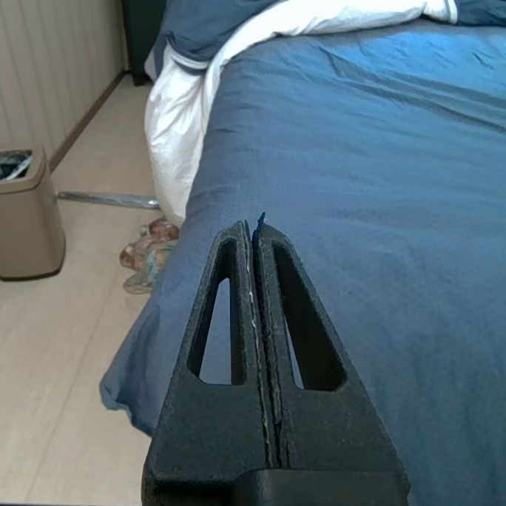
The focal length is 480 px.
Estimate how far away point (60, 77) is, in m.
1.583
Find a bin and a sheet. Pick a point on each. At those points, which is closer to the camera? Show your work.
Bin: at (15, 203), depth ≈ 105.5 cm
Sheet: at (419, 140), depth ≈ 55.6 cm
Depths: 55.6 < 105.5
Closer to the camera: sheet
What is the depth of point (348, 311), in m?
0.383
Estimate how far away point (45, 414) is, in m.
0.903
